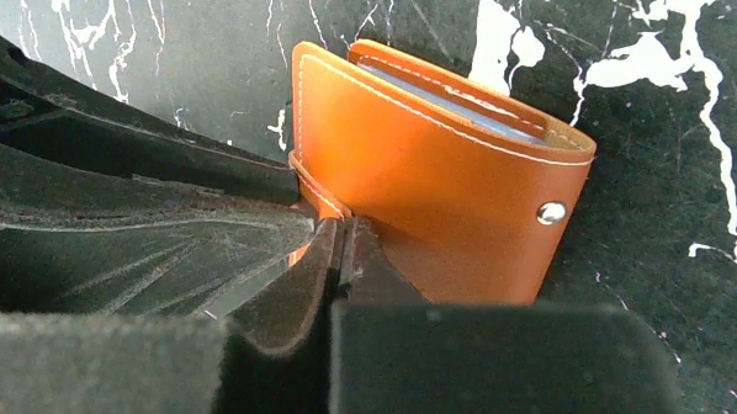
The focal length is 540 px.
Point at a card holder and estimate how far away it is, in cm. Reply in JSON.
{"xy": [425, 154], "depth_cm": 12.8}
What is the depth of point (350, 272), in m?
0.099
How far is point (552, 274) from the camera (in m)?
0.142
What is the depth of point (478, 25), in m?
0.126
